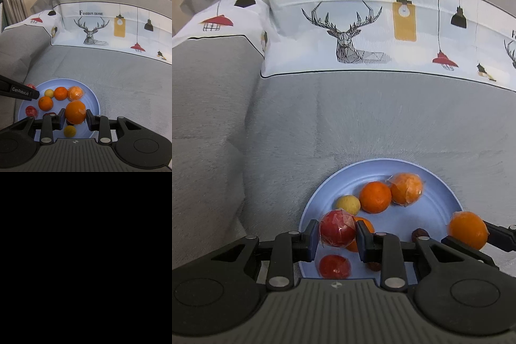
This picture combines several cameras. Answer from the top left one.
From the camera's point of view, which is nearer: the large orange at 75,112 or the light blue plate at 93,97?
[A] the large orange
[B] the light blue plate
[A]
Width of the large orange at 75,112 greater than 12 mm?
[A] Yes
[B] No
[A]
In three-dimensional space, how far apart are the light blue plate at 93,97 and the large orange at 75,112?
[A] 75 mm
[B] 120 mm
[B]
